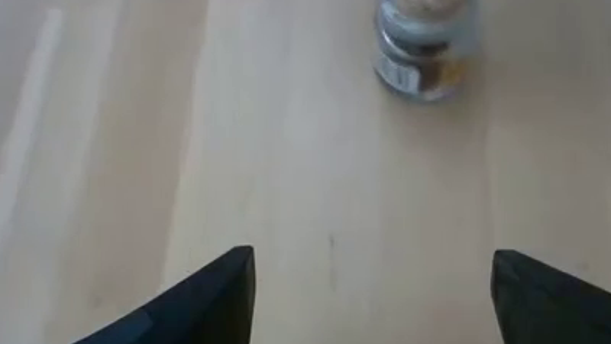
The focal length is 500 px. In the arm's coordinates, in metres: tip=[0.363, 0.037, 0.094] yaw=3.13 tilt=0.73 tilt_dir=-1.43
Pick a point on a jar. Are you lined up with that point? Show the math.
Jar: pixel (423, 23)
Spot straight below the gripper: (374, 319)
Offset right in the picture ≈ 0.024 m
Offset up in the picture ≈ 0.101 m
Picture right, in the arm's axes = (cos(yaw), sin(yaw)) = (cos(3.13), sin(3.13)) = (-1.000, 0.012)
Picture up, in the arm's axes = (-sin(yaw), cos(yaw)) = (-0.012, -1.000)
Move = offset right × picture right + offset up × picture up = 0.024 × (-1.000, 0.012) + 0.101 × (-0.012, -1.000) = (-0.025, -0.101) m
Target = tip + move = (0.363, 0.037) + (-0.025, -0.101) = (0.338, -0.064) m
Distance to move = √((-0.025)² + (-0.101)²) = 0.104 m
Lined up (within 0.02 m)? 0.104 ≥ 0.02, so no
